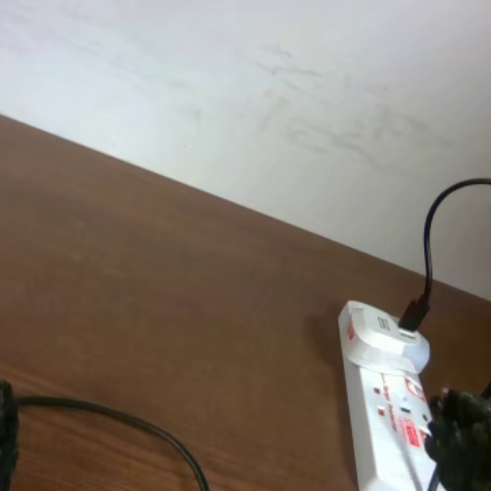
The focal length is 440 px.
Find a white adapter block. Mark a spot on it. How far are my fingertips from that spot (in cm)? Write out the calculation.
Where the fingertips would meet: at (231, 406), depth ~ 9.5 cm
White adapter block: at (386, 352), depth ~ 35.9 cm
Ahead = object depth - fingertip depth = 35.9 - 9.5 = 26.4 cm
Right of the fingertips ~ 12.6 cm
Down from the fingertips ~ 5.3 cm
Total distance = sqrt(ahead**2 + right**2 + down**2) = sqrt(26.4**2 + 12.6**2 + 5.3**2) = 29.7 cm
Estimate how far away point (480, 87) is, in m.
0.527
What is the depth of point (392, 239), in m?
0.632
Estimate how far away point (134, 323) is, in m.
0.357
